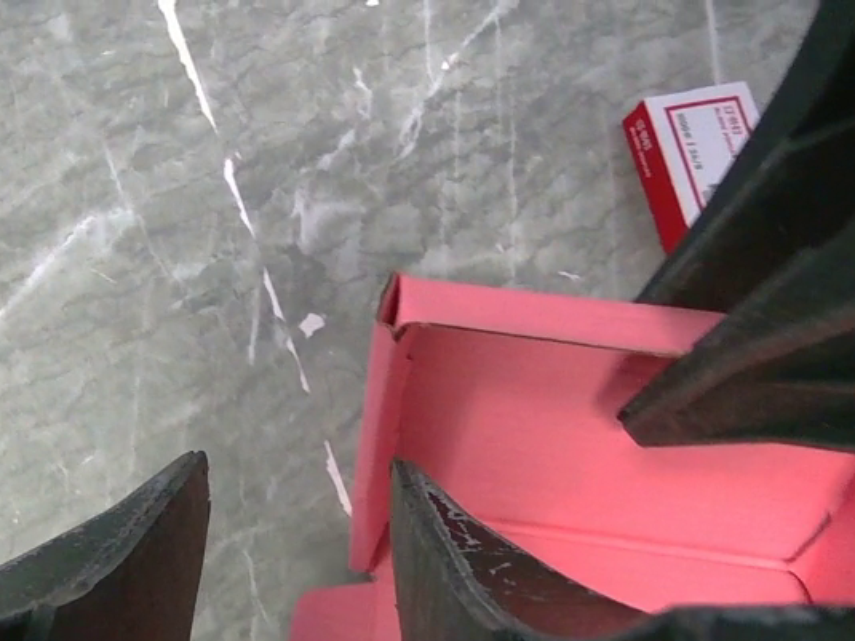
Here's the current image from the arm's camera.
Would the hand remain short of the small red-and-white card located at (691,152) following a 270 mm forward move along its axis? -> no
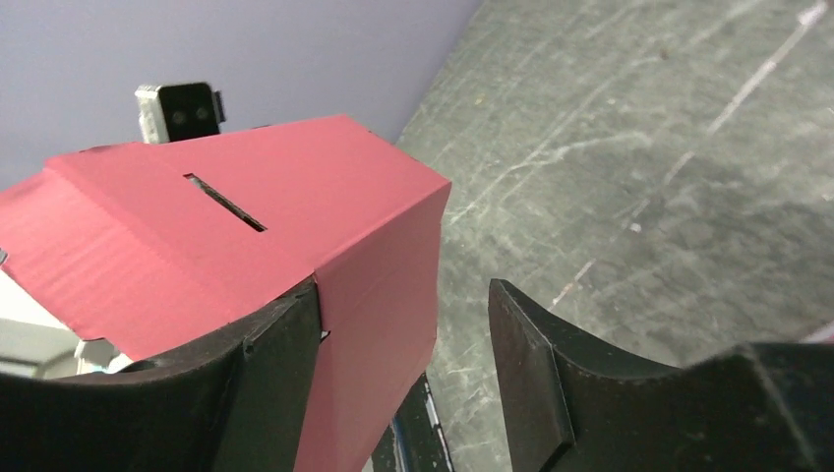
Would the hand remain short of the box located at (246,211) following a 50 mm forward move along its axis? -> no
